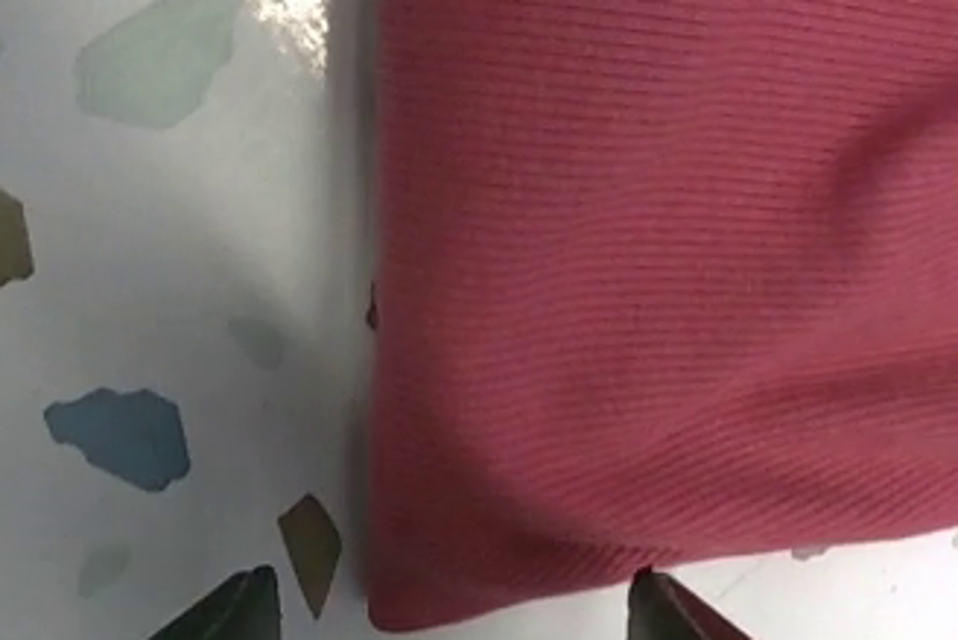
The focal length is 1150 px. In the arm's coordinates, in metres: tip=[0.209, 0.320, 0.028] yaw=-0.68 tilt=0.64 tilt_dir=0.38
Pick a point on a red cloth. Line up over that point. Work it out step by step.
Red cloth: at (877, 115)
Where the gripper would land: (438, 585)
Error right in the picture: about 0.054 m
Error up in the picture: about 0.060 m
Picture right, in the arm's axes = (cos(yaw), sin(yaw)) = (cos(-0.68), sin(-0.68)) = (0.778, -0.629)
Picture up, in the arm's axes = (-sin(yaw), cos(yaw)) = (0.629, 0.778)
Move = error right * picture right + error up * picture up = 0.054 * (0.778, -0.629) + 0.060 * (0.629, 0.778) = (0.080, 0.013) m
Goal = tip + move = (0.209, 0.320) + (0.080, 0.013) = (0.289, 0.333) m
Length of the move = sqrt(0.080^2 + 0.013^2) = 0.081 m
Lined up before moving (within 0.02 m)? 0.081 >= 0.02, so no
